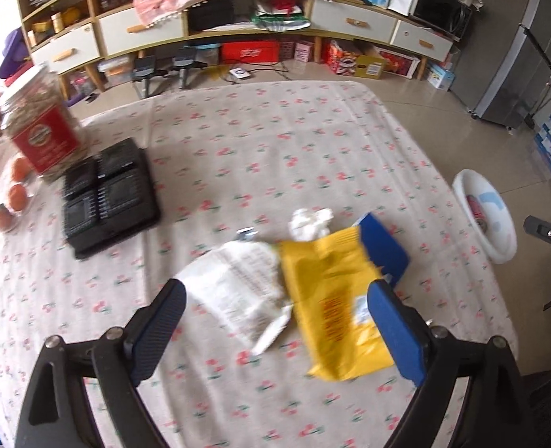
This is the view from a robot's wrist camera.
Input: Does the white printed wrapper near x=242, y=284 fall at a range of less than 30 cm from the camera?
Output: Yes
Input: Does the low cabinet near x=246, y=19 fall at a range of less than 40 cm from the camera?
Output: No
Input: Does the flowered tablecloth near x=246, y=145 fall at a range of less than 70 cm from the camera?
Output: Yes
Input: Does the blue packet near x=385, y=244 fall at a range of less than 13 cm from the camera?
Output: No
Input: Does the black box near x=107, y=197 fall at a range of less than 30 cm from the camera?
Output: Yes
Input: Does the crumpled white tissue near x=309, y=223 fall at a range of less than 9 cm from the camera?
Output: No
